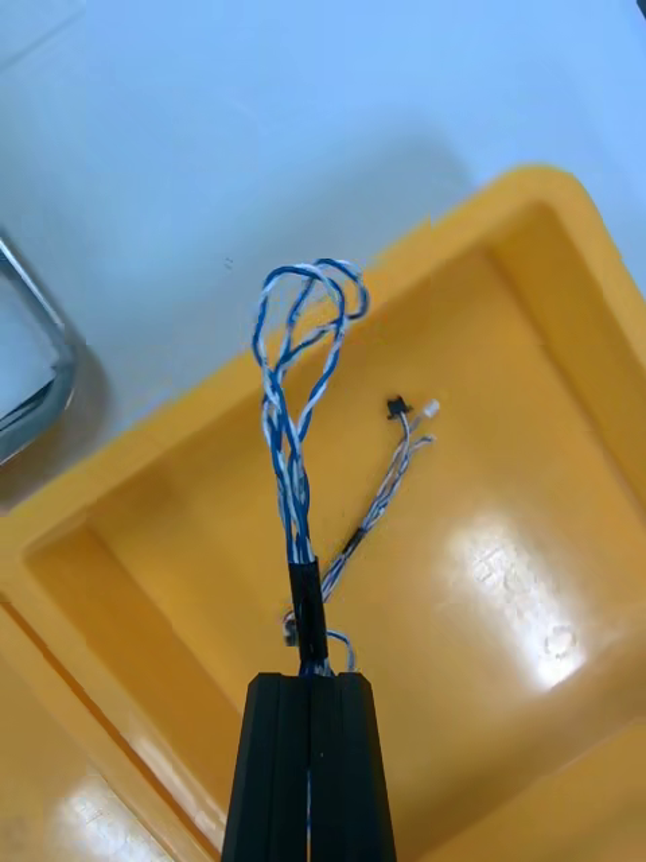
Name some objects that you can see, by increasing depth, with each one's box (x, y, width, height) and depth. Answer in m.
- metal tray: [0, 236, 77, 229], 0.253 m
- yellow plastic tray: [0, 168, 646, 694], 0.316 m

